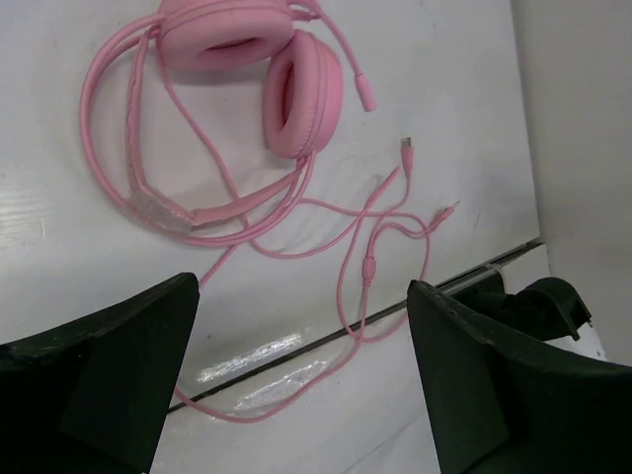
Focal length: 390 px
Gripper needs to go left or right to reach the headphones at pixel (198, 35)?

Left.

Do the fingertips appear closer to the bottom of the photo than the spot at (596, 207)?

Yes.

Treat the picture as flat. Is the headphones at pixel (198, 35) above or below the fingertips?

The headphones at pixel (198, 35) appears above the fingertips in the picture.

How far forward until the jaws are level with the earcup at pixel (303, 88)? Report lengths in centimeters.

Close to 19.8 cm.

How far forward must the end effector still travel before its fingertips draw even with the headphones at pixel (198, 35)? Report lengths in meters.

Estimated 0.191 m.

